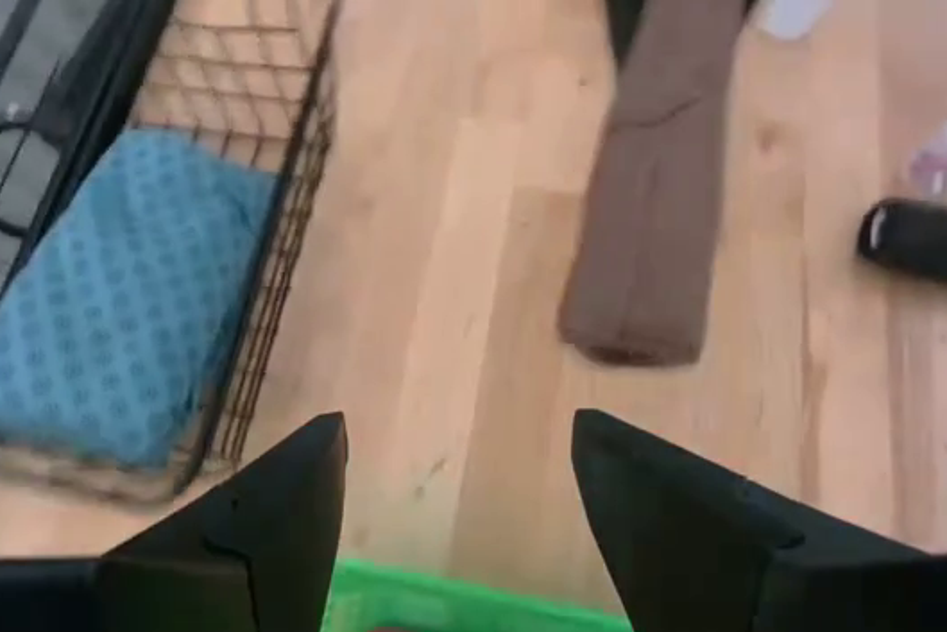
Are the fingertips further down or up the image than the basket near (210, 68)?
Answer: down
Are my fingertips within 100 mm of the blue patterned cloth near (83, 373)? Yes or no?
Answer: no
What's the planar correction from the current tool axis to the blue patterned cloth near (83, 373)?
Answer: 175 mm to the left and 66 mm down
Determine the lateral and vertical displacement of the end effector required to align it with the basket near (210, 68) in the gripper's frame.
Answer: 167 mm to the left and 92 mm up
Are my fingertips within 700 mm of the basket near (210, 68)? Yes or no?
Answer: yes
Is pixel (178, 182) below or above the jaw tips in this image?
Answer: above
